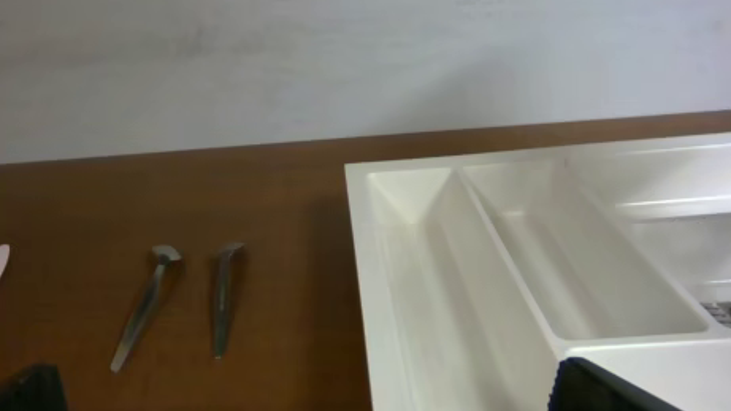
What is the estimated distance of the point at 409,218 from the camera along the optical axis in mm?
454

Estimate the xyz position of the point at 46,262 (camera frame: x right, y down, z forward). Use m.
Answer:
(-0.279, 0.050, 0.422)

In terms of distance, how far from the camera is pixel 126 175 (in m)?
0.566

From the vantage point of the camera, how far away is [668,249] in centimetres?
40.6

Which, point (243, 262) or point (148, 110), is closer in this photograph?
point (243, 262)

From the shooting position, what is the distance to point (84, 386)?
305mm

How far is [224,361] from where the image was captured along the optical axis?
1.060 feet

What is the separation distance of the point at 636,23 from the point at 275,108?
416 millimetres

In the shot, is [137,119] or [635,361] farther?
[137,119]

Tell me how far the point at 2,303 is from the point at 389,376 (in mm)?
322

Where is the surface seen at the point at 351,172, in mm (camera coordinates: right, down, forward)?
(-14, -28, 440)

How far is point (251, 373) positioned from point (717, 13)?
62.0cm

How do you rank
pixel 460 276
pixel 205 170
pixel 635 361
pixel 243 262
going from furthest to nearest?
pixel 205 170, pixel 243 262, pixel 460 276, pixel 635 361

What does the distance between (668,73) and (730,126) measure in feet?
0.287

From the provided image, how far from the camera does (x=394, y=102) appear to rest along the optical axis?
0.620 m

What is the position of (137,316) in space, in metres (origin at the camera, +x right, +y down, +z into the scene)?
(-0.165, 0.080, 0.357)

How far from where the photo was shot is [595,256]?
0.380m

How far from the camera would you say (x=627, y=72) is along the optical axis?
62.3 centimetres

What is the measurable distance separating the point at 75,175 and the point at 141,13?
0.202m

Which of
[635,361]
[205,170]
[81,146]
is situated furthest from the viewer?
[81,146]

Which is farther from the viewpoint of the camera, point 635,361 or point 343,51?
point 343,51

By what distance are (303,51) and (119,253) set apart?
301 millimetres

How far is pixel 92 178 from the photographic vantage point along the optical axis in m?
0.566
